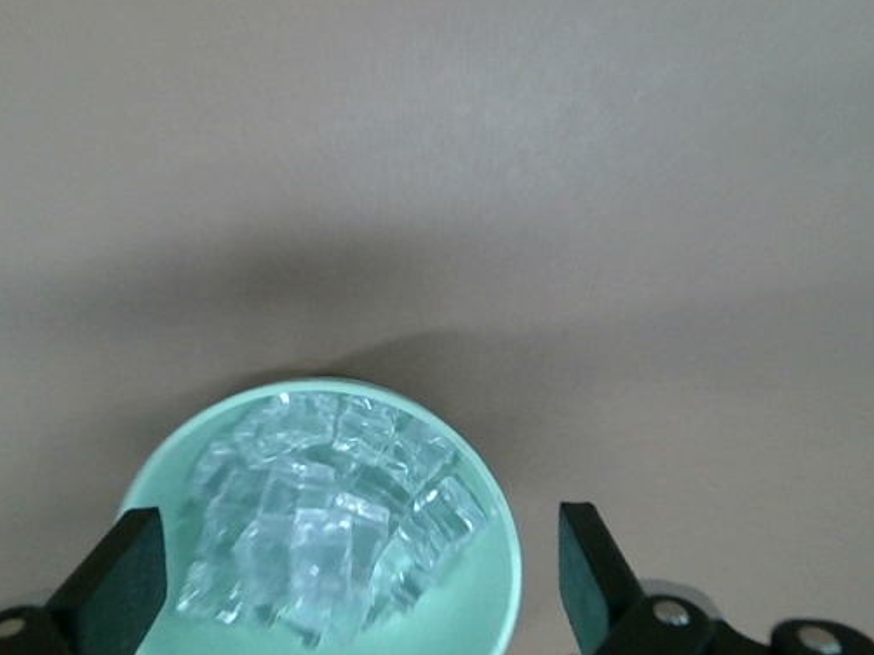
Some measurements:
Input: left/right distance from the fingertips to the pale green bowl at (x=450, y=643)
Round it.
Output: Right 3 centimeters
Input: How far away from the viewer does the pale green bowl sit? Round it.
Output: 24 centimeters
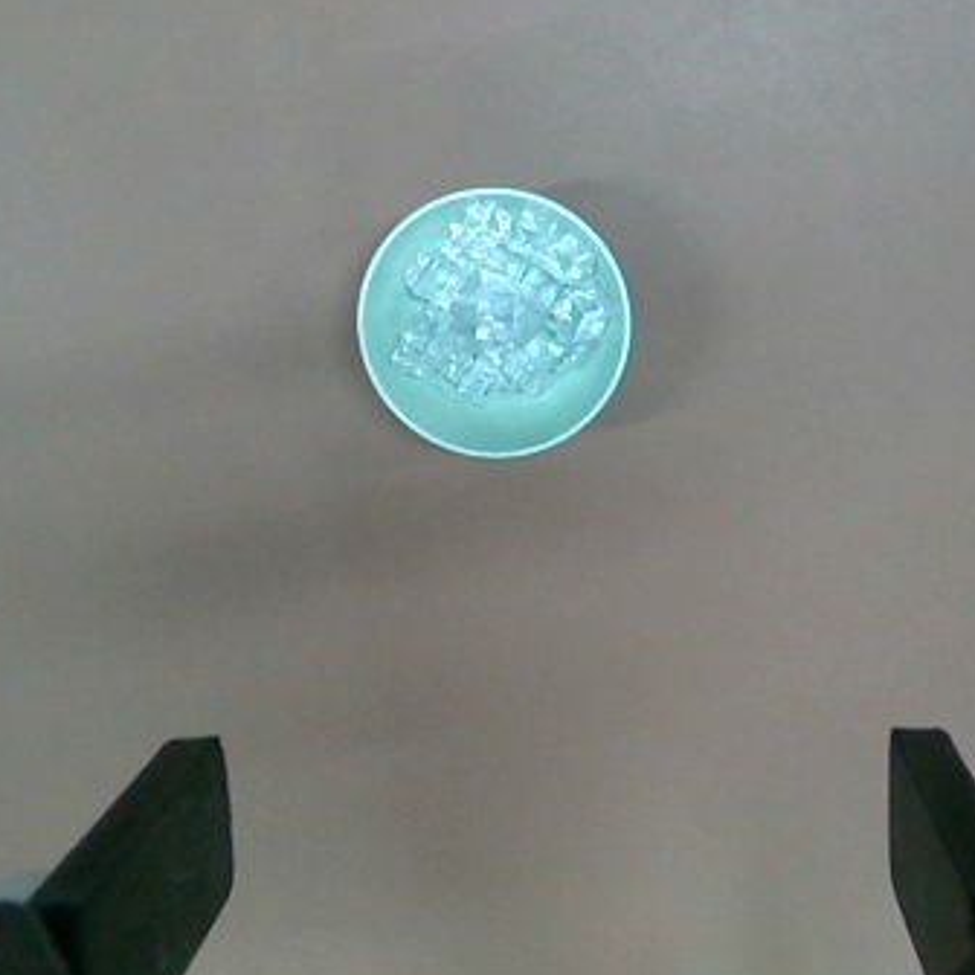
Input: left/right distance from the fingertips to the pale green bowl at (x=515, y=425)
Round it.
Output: Left 5 centimeters
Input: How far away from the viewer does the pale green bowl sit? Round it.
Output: 59 centimeters
